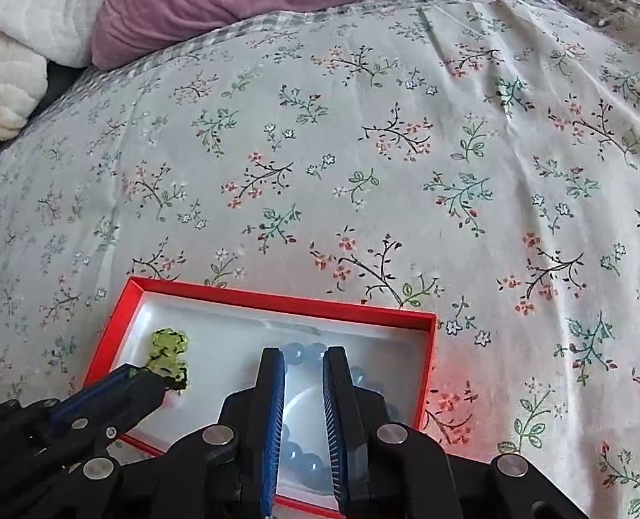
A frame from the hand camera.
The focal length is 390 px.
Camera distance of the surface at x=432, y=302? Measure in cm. 21.9cm
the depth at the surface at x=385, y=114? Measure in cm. 29.2cm
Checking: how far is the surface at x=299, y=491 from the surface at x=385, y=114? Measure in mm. 266mm
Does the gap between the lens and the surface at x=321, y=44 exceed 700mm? no
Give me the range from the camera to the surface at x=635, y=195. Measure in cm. 20.7cm
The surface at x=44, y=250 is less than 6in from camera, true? no
